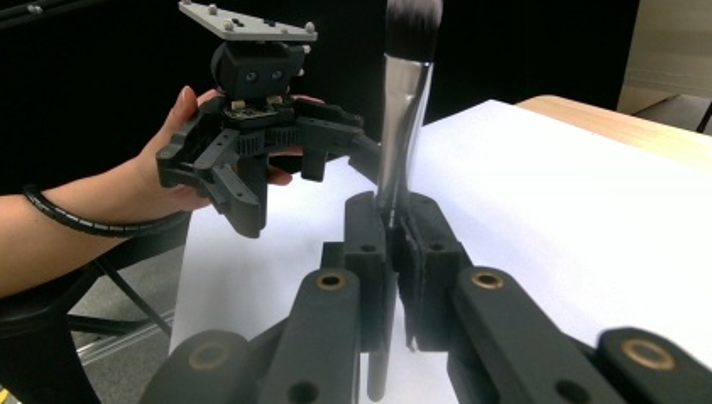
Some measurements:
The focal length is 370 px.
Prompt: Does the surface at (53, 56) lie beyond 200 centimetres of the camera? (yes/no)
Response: no

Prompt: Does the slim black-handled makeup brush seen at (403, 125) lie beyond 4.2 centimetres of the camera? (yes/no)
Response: yes

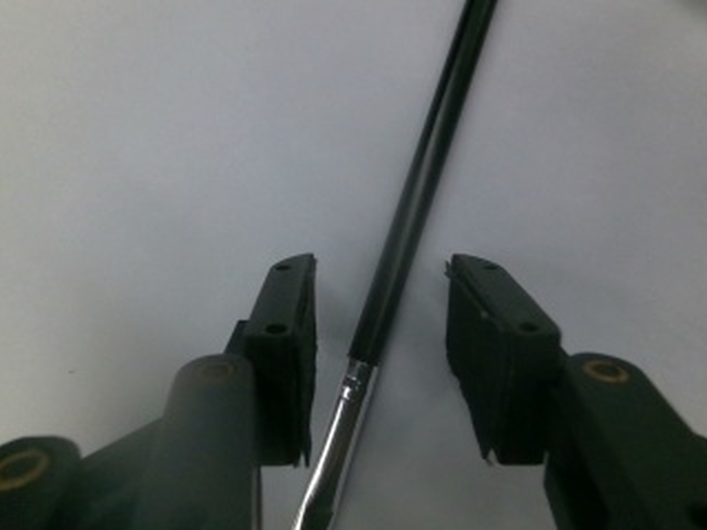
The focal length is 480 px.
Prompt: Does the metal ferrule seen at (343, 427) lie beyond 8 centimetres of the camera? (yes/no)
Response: yes

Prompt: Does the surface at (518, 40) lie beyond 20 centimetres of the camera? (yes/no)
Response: no

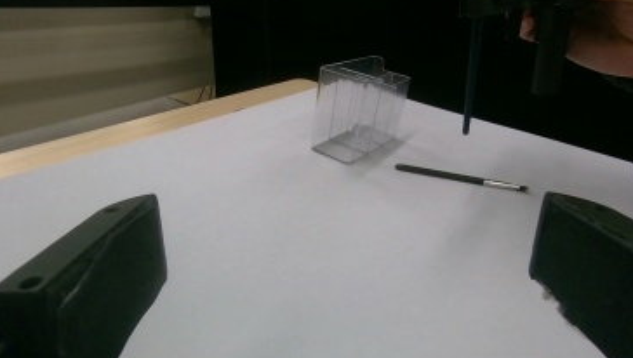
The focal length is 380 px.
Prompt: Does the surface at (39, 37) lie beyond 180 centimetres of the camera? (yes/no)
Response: no

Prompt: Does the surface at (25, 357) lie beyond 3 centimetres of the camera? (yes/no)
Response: yes

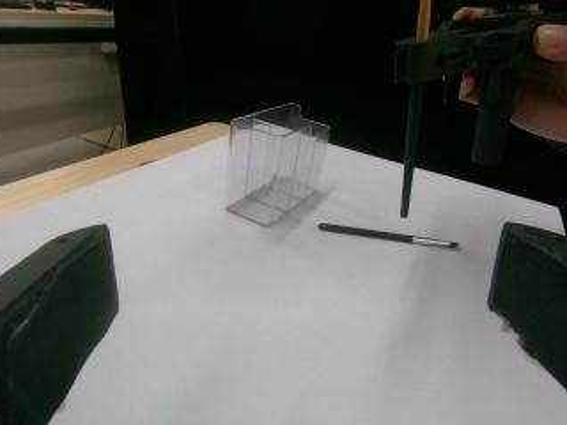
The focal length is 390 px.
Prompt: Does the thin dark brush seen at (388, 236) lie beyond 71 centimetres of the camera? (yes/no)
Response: no

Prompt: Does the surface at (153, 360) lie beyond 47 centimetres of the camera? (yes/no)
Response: no

